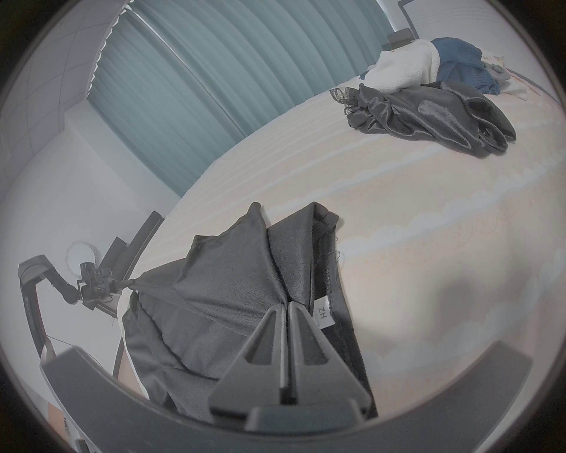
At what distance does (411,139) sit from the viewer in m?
0.13

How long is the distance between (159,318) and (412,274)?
32.1 centimetres

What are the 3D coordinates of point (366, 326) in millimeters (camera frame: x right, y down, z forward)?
(48, 57, 72)

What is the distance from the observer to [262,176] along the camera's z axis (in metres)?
0.29

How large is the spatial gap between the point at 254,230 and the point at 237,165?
0.44 metres

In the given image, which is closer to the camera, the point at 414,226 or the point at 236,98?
the point at 414,226

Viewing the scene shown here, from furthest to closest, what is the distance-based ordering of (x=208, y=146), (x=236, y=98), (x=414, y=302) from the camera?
(x=208, y=146)
(x=236, y=98)
(x=414, y=302)

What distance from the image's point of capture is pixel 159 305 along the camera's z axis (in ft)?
0.69

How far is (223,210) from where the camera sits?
304 mm

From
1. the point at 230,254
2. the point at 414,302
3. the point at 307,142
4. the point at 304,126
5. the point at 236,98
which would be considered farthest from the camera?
the point at 236,98

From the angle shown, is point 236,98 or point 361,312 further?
point 236,98

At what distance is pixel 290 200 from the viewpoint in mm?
189

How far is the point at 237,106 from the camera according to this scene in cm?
120.4

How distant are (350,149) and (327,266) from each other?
0.17 meters

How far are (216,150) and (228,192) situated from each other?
5.226 ft

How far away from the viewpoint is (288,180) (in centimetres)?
22.6

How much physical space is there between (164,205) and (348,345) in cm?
272.3

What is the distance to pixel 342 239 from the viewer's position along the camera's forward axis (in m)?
0.12

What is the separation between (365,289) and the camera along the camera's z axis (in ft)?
0.28

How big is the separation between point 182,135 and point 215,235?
1930mm

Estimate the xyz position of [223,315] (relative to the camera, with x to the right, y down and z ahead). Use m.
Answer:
(-0.054, 0.080, 0.122)

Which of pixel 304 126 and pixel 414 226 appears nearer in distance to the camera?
pixel 414 226

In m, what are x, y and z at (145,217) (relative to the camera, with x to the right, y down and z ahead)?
(-2.004, -0.138, 1.764)
